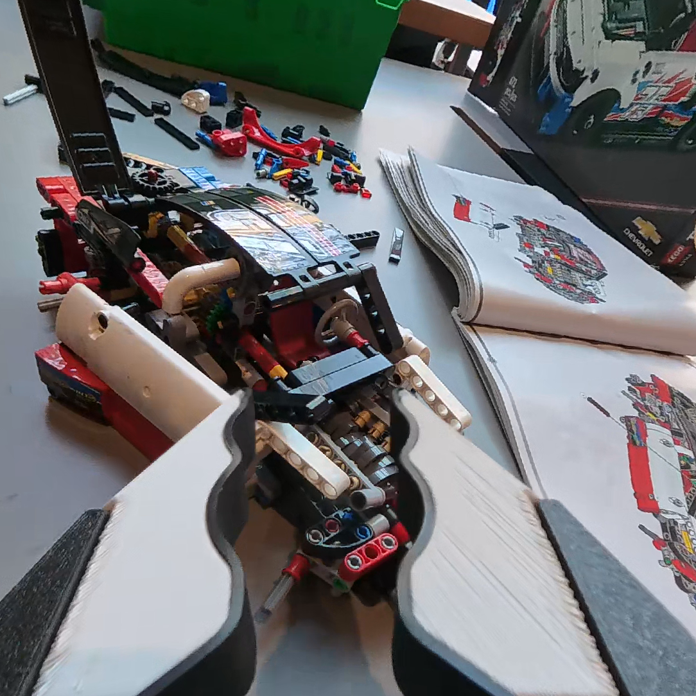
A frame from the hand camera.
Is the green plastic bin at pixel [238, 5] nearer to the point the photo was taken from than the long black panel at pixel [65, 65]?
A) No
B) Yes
A)
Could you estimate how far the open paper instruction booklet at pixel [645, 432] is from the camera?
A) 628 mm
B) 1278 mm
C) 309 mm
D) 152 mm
C)
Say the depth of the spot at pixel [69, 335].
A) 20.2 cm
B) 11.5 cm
A)
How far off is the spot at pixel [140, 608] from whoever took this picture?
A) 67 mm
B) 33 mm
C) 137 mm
A)
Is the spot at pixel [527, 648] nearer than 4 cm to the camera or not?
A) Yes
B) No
B)
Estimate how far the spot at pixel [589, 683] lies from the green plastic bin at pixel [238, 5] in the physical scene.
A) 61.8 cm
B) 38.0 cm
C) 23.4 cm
A)
